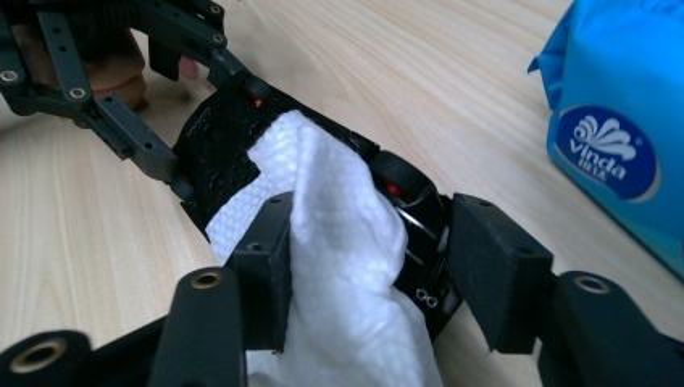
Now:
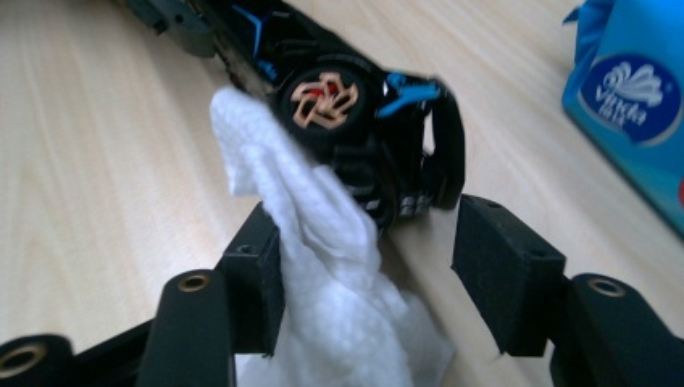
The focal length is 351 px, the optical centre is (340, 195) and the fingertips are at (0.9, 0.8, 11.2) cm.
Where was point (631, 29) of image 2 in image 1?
[586, 78]
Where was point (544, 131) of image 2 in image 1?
[530, 185]
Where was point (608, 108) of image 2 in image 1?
[587, 162]
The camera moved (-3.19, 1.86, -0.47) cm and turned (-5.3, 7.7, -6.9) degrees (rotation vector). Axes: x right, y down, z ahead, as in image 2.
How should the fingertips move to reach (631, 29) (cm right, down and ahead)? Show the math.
Match in image 1: (586, 78)
Lens distortion: small
Without the rotation = (586, 78) rotated by (5.3, -7.7, 6.9) degrees = (541, 79)
Disparity in x = 541 − 631 = -90 px
Pixels from centre = 541 − 340 = 201 px
Depth = (focal length × move right − pixels from centre × move ahead) ÷ disparity = (351 × (-3.19) − 201 × (-0.47)) ÷ (-90) = (-1119.69 − (-94.47)) ÷ (-90) = -1025.22 ÷ (-90) = 11.4 cm
Right of the camera = (x − centre x) × depth ÷ focal length = (631 − 340) × 11.4 ÷ 351 = 9.5 cm
Down from the camera = (y − centre y) × depth ÷ focal length = (29 − 195) × 11.4 ÷ 351 = -5.4 cm
From the fingertips = (right, down, depth) − fingertips = (9.5, -5.4, 11.4) − (0.9, 0.8, 11.2) = (8.6, -6.2, 0.2) cm
Is that point where the fingertips would close? no
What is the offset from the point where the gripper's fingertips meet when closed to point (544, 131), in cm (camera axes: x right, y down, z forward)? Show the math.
Match in image 1: (530, 185)
Lens distortion: small
Without the rotation = (530, 185) rotated by (5.3, -7.7, 6.9) degrees = (475, 173)
Disparity in x = 475 − 544 = -69 px
Pixels from centre = 475 − 340 = 135 px
Depth = (focal length × move right − pixels from centre × move ahead) ÷ disparity = (351 × (-3.19) − 135 × (-0.47)) ÷ (-69) = (-1119.69 − (-63.45)) ÷ (-69) = -1056.24 ÷ (-69) = 15.3 cm
Right of the camera = (x − centre x) × depth ÷ focal length = (544 − 340) × 15.3 ÷ 351 = 8.9 cm
Down from the camera = (y − centre y) × depth ÷ focal length = (131 − 195) × 15.3 ÷ 351 = -2.8 cm
From the fingertips = (right, down, depth) − fingertips = (8.9, -2.8, 15.3) − (0.9, 0.8, 11.2) = (8.0, -3.6, 4.1) cm
Is that point where the fingertips would close? no
